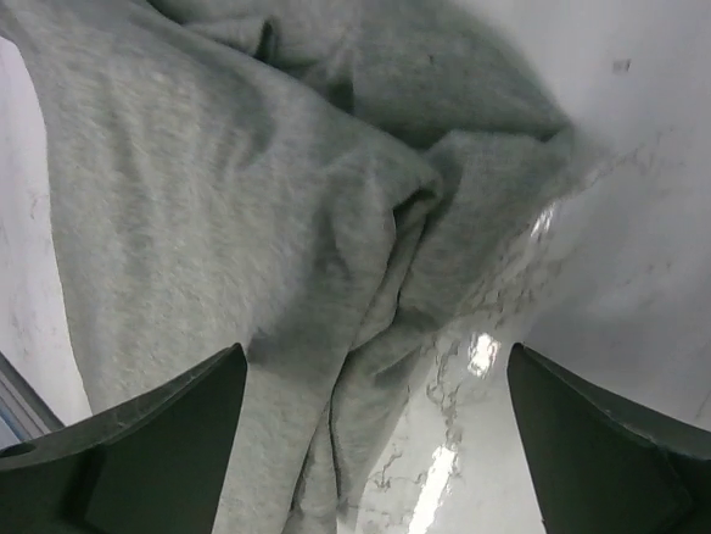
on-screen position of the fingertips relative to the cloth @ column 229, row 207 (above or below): Below.
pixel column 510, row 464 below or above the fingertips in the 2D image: Below.
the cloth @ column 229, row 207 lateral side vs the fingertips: Left.
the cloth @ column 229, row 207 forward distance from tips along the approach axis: 1.6in.
